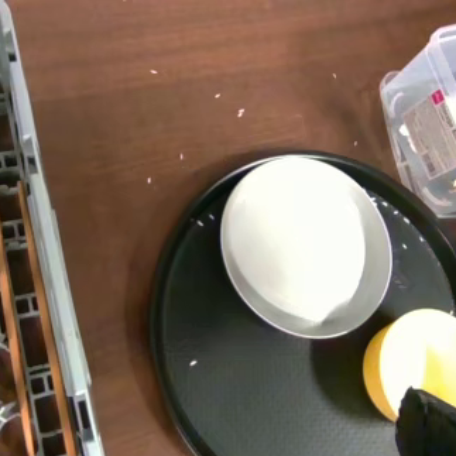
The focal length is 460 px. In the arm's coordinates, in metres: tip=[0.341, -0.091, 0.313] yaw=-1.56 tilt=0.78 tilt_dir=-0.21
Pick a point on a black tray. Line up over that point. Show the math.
Black tray: at (285, 431)
Where the gripper would land: (98, 399)
Error right in the image ≈ 0.173 m
Error up in the image ≈ -0.027 m
Image right, in the arm's axes = (cos(yaw), sin(yaw)) = (cos(-1.56), sin(-1.56)) = (0.011, -1.000)
Image up, in the arm's axes = (-sin(yaw), cos(yaw)) = (1.000, 0.011)
Move = error right × image right + error up × image up = 0.173 × (0.011, -1.000) + (-0.027) × (1.000, 0.011) = (-0.025, -0.173) m
Goal = tip + move = (0.341, -0.091) + (-0.025, -0.173) = (0.316, -0.264) m
Distance to move = √((-0.025)² + (-0.173)²) = 0.175 m
Already lined up (within 0.02 m)? 0.175 ≥ 0.02, so no
